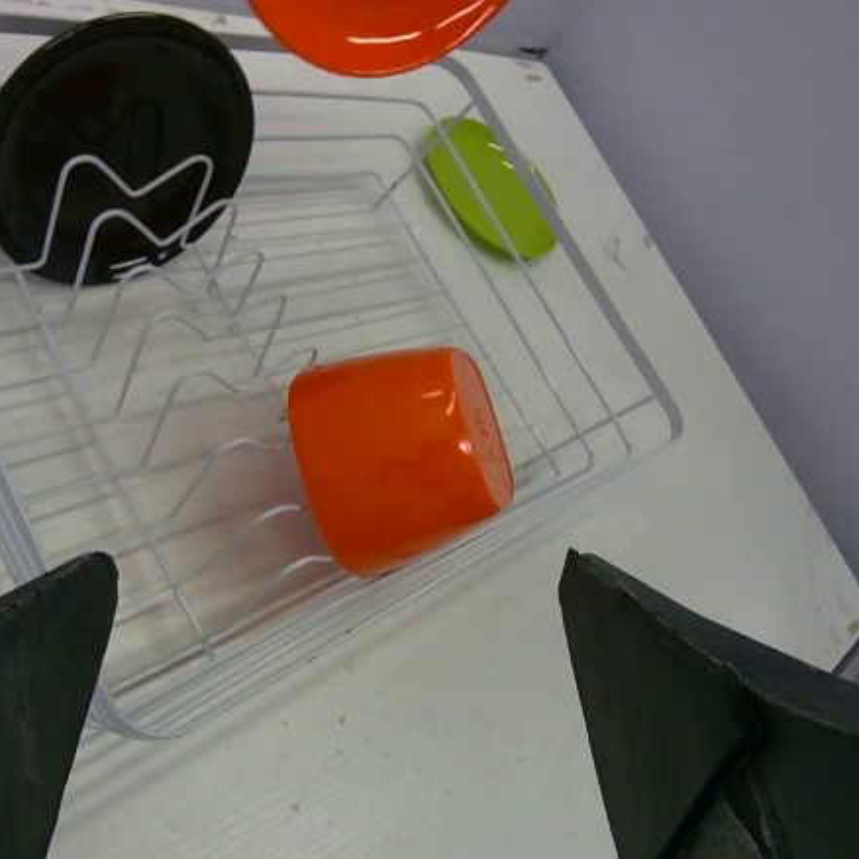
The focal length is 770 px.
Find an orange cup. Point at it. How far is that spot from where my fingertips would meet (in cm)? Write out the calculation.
Where the fingertips would meet: at (329, 603), depth ~ 14.8 cm
Orange cup: at (401, 450), depth ~ 34.1 cm
Ahead = object depth - fingertip depth = 34.1 - 14.8 = 19.3 cm
Right of the fingertips ~ 2.1 cm
Down from the fingertips ~ -3.6 cm
Distance = sqrt(ahead**2 + right**2 + down**2) = sqrt(19.3**2 + 2.1**2 + (-3.6)**2) = 19.7 cm
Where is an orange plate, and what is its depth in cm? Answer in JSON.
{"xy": [352, 38], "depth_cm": 31.0}
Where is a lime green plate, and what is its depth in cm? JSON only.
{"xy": [508, 197], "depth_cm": 69.5}
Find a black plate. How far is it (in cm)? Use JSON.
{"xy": [144, 93], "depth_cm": 35.9}
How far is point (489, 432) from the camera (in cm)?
37.3
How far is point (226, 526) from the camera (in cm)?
41.7
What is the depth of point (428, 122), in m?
0.69
